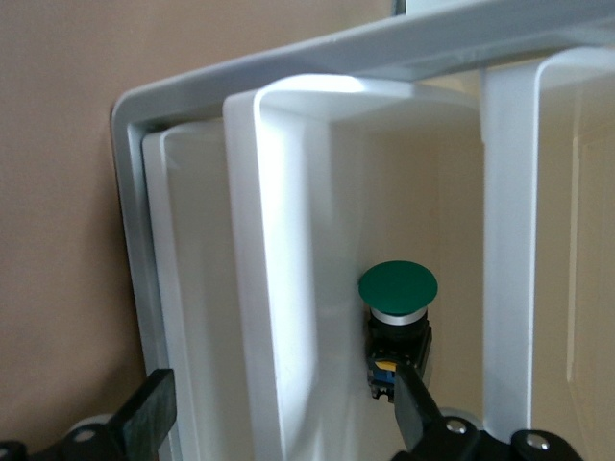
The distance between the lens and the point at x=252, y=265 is 11.1 centimeters.
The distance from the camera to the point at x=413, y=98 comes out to 12.0 centimeters.
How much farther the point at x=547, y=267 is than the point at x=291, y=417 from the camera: 26.0 centimeters.
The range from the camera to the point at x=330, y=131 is 14.6 centimeters.
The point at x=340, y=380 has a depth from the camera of 16.8 centimeters.
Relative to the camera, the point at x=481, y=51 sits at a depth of 9.5 centimeters.
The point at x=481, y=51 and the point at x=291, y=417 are 12.5 centimeters apart.
